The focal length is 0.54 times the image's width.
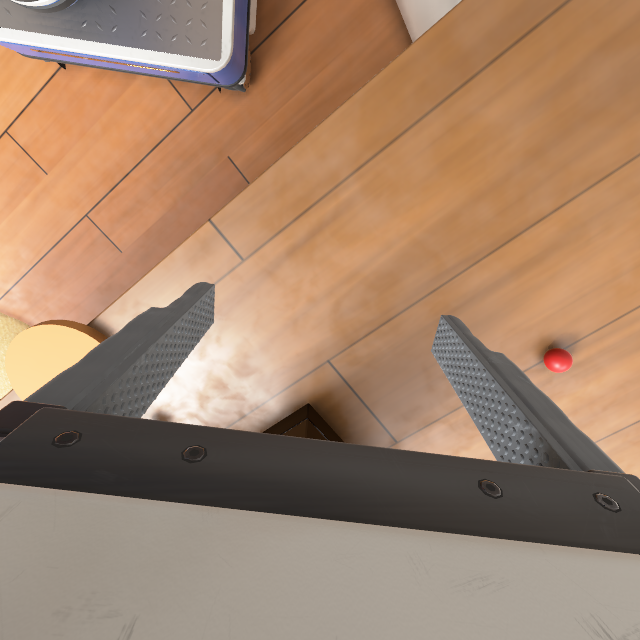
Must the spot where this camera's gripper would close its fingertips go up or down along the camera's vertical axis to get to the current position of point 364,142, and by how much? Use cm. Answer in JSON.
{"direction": "up", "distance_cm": 15.5}

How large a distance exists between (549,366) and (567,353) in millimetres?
21

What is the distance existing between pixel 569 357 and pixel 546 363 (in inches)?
0.83

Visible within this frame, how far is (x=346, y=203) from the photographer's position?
335mm

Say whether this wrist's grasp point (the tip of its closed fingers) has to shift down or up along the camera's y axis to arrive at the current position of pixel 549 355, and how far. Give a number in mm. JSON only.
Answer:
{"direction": "down", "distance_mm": 38}

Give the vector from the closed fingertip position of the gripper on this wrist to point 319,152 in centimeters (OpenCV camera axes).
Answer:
(-0.4, -14.8, 11.1)

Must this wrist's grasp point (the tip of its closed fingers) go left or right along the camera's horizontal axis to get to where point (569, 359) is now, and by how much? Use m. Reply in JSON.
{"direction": "right", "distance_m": 0.250}

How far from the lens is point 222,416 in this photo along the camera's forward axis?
427mm

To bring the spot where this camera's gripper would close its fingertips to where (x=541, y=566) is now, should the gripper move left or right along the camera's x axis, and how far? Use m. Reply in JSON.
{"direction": "right", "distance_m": 0.031}

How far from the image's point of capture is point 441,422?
0.424 m

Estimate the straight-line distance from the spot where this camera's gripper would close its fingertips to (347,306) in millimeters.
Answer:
167

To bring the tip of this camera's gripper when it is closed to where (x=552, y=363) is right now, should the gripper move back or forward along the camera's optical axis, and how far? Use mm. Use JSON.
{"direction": "forward", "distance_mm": 163}

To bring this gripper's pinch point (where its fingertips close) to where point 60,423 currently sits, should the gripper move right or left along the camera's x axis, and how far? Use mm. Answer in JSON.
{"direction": "left", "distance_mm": 56}

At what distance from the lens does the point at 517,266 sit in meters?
0.354

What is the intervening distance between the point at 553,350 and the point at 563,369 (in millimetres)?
21

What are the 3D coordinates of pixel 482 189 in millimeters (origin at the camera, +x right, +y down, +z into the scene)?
(149, -119, 328)

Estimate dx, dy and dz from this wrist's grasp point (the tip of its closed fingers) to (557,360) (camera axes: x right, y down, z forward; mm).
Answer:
(239, 42, 159)

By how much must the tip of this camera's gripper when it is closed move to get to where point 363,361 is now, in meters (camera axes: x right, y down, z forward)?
(0.044, 0.047, 0.188)

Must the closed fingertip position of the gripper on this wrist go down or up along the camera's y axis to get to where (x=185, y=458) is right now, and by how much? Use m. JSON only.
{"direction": "down", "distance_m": 0.027}

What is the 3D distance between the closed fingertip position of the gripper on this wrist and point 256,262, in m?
0.173
